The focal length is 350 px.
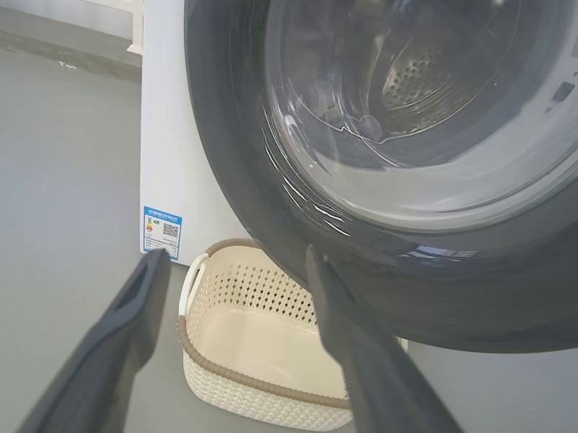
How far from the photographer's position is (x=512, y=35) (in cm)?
36.7

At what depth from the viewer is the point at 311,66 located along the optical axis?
0.396 meters

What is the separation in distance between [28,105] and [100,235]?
0.537 metres

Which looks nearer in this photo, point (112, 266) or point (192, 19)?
point (192, 19)

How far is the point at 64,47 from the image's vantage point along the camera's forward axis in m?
0.952

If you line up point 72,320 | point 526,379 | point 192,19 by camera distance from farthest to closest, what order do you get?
point 526,379 → point 72,320 → point 192,19

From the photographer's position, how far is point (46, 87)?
0.924 metres

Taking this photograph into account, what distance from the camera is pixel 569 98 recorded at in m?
0.398

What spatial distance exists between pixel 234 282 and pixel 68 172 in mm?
453

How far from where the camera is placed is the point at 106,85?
1.021m

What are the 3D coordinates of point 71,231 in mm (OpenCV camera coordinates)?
(-389, 29, 594)

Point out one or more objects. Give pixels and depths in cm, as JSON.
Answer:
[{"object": "low step", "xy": [11, 34], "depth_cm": 93.1}, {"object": "basket", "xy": [249, 396], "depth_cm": 39.7}]

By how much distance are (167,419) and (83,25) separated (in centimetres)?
122.3

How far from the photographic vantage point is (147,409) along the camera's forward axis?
0.434m

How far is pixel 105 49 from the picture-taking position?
1.002 meters

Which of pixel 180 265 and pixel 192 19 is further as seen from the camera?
pixel 180 265

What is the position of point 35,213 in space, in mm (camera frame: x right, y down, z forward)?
(-466, -3, 597)

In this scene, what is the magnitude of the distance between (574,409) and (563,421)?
0.134 ft
